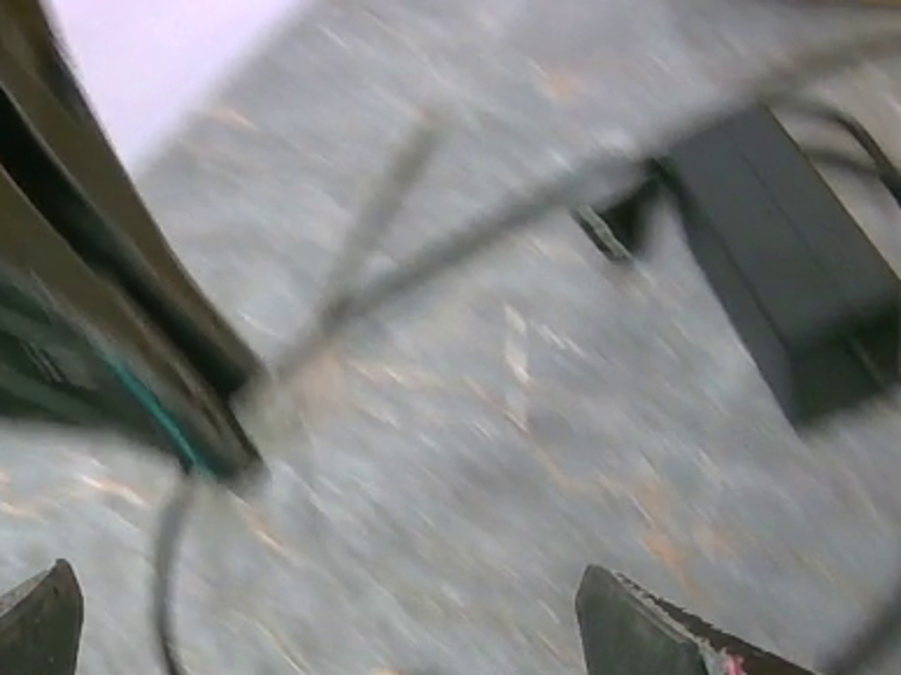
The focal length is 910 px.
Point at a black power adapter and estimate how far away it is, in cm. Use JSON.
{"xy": [804, 285], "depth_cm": 27.2}
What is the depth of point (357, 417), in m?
0.42
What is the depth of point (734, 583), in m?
0.30
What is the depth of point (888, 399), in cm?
29.9
